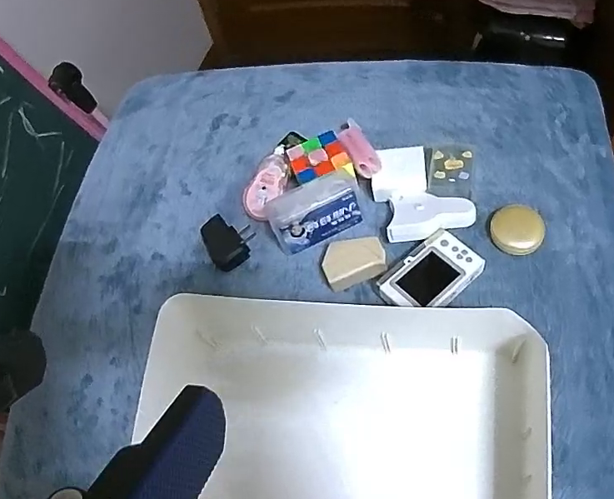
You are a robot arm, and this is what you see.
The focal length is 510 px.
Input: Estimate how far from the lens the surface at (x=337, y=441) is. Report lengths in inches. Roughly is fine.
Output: 16 inches.
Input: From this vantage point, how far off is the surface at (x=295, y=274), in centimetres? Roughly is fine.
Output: 51 centimetres.
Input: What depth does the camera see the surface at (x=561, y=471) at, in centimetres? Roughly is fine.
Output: 35 centimetres.
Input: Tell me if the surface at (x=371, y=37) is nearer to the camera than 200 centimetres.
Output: Yes.
